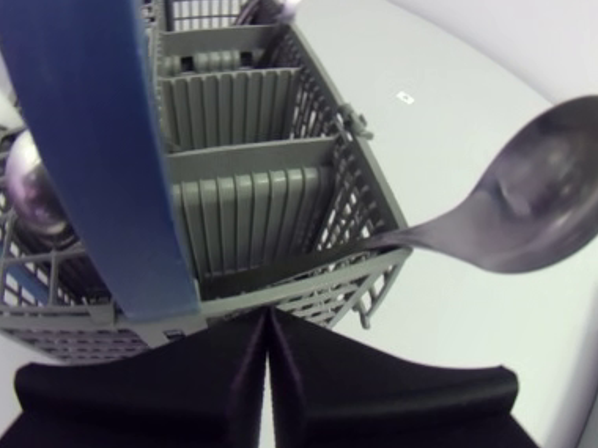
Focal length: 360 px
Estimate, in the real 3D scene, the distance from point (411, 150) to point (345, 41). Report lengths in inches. About 7.7 inches
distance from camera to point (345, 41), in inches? About 16.1 inches
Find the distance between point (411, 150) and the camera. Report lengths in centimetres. About 30.9 centimetres
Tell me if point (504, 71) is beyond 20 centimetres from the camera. Yes
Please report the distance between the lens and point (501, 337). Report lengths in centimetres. About 22.1 centimetres
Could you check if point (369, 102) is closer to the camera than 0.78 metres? Yes
